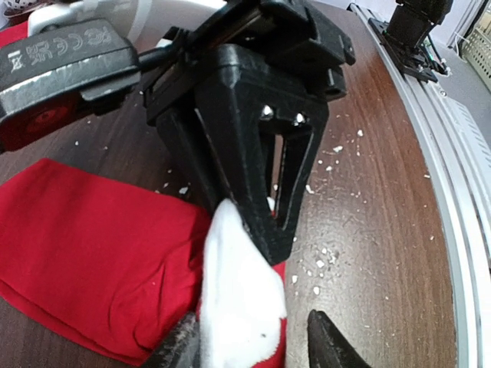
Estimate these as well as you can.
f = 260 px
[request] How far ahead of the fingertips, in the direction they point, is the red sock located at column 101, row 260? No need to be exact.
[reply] 2 centimeters
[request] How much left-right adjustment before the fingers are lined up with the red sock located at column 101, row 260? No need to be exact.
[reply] 7 centimeters to the left
